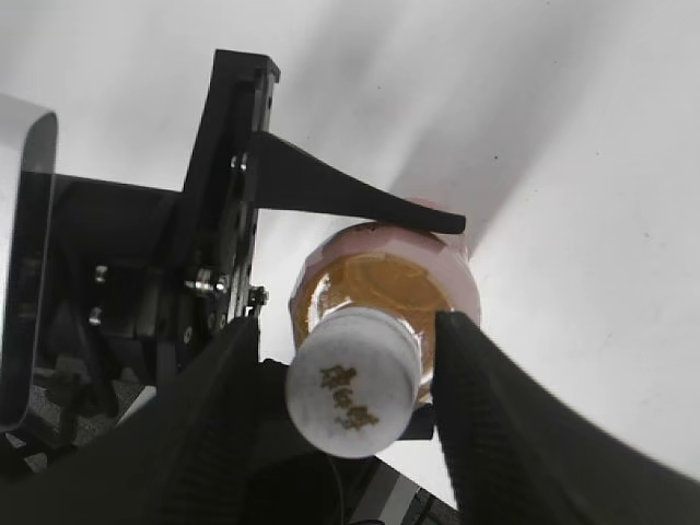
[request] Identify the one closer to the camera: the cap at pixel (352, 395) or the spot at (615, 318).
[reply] The cap at pixel (352, 395) sits closer.
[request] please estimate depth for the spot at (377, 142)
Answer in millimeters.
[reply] 330 millimeters.
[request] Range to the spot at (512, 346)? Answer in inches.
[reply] Around 13.1 inches.
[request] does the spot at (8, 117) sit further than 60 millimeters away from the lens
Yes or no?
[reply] Yes.
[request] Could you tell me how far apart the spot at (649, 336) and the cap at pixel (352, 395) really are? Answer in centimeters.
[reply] Approximately 26.2 centimeters.
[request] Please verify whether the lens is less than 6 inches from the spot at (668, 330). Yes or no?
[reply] No.
